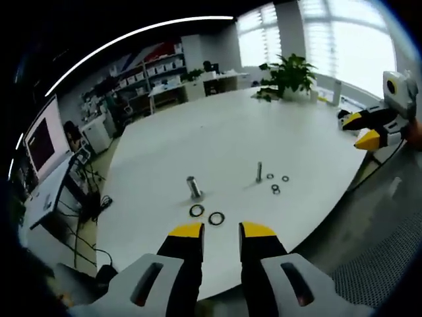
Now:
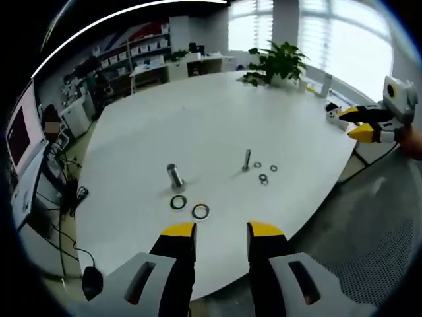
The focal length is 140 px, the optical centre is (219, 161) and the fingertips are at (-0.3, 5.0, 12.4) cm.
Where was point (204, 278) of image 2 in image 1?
[213, 279]
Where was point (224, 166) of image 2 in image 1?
[239, 179]
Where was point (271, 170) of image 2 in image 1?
[283, 180]
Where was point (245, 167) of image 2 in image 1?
[258, 178]
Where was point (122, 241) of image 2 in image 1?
[142, 243]
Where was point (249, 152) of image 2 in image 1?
[260, 164]
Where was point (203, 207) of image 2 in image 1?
[219, 215]
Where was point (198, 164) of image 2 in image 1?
[215, 177]
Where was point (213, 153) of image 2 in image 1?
[229, 167]
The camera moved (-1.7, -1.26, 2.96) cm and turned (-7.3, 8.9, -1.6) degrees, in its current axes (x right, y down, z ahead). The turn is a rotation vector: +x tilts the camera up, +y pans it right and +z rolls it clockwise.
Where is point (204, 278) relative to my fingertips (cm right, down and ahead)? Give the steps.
Same point in image 1: (213, 279)
Lens distortion: large, but it has little effect on this depth
With the camera's turn undone = (213, 279) rotated by (7.3, -8.9, 1.6) degrees = (190, 253)
Disparity in y = 253 - 278 = -25 px
Pixels from centre = 253 - 161 = 92 px
Depth = (focal length * move down - pixels from centre * move ahead) / disparity = (140 * (-1.26) - 92 * 2.96) / (-25) = (-176.4 - 272.32) / (-25) = -448.72 / (-25) = 17.9 cm
Right of the camera ≈ -2.6 cm
Down from the camera ≈ 20.4 cm
Offset = (right, down, depth) - fingertips = (-2.6, 20.4, 17.9) - (-0.3, 5.0, 12.4) = (-2.3, 15.4, 5.5) cm
Between the fingers? no
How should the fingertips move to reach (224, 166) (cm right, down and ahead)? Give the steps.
Same point in image 1: (239, 179)
Lens distortion: small
With the camera's turn undone = (239, 179) rotated by (7.3, -8.9, 1.6) degrees = (217, 161)
Disparity in x = 217 - 224 = -7 px, too small to triangulate
Estimated depth ≈ 33.5 cm
Right of the camera ≈ 1.1 cm
Down from the camera ≈ 1.4 cm
Offset = (right, down, depth) - fingertips = (1.1, 1.4, 33.5) - (-0.3, 5.0, 12.4) = (1.4, -3.6, 21.1) cm
Between the fingers? no
